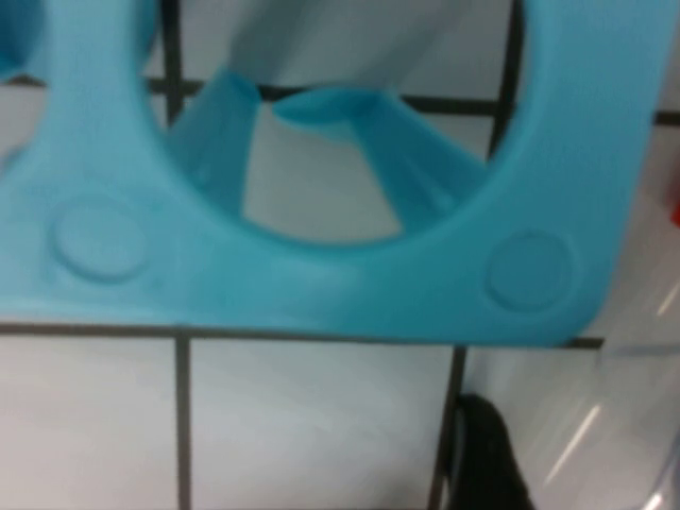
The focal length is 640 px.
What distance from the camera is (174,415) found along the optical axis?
0.131 m

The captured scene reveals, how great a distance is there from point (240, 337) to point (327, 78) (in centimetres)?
5.2

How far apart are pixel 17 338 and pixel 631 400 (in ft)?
0.411

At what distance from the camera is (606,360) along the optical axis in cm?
13.4

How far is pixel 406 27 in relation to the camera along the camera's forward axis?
0.106m

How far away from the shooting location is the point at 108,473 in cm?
13.6

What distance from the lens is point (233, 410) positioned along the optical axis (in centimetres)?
13.2

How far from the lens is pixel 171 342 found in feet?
0.409

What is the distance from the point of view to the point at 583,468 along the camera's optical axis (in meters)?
0.145

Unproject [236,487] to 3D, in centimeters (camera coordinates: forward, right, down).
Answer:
(14.0, -2.1, 4.9)

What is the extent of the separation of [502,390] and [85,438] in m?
0.086

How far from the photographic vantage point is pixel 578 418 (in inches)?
5.49

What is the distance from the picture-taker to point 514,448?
14.1cm

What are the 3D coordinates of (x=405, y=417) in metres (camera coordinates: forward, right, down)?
(0.136, 0.016, 0.033)

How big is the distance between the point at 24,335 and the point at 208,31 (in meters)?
0.066

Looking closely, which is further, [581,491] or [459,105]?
[581,491]

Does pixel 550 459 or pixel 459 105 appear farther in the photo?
pixel 550 459

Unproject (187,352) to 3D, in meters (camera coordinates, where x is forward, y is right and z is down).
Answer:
(0.126, -0.028, 0.018)

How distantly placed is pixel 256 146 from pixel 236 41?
0.056 feet

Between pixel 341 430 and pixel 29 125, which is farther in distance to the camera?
pixel 341 430

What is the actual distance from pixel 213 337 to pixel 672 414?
3.95 inches
